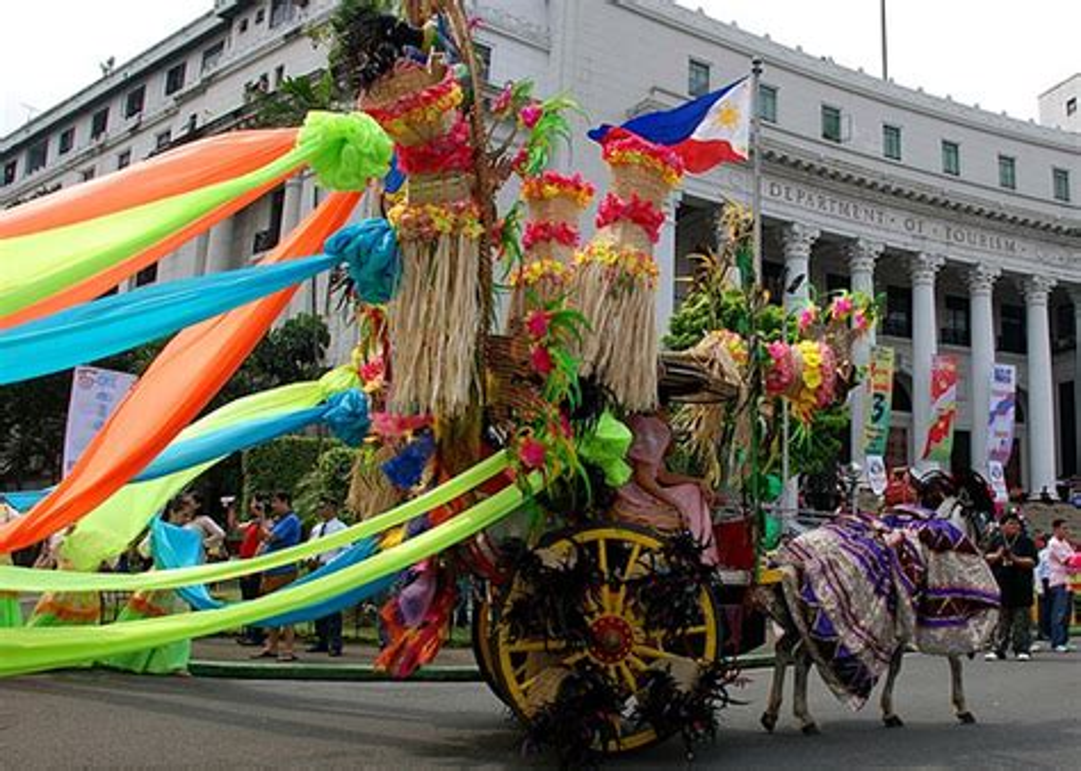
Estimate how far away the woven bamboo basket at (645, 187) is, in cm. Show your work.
Edges: (609, 172), (674, 188)
Real span ≈ 41.7 cm
Span in pixels = √((674 − 609)² + (188 − 172)²) = 67 px
Focal length ≈ 1050 px
Distance = focal length × real span / span in pixels = 1050 × 41.7 / 67 = 653.5 cm
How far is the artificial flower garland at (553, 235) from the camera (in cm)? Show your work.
Edges: (522, 236), (578, 233)
Real span ≈ 36.8 cm
Span in pixels = √((578 − 522)² + (236 − 233)²) = 56 px
Distance = focal length × real span / span in pixels = 1050 × 36.8 / 56 = 690.0 cm
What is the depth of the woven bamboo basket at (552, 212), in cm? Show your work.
Edges: (525, 203), (585, 209)
Real span ≈ 39.9 cm
Span in pixels = √((585 − 525)² + (209 − 203)²) = 60 px
Distance = focal length × real span / span in pixels = 1050 × 39.9 / 60 = 698.2 cm
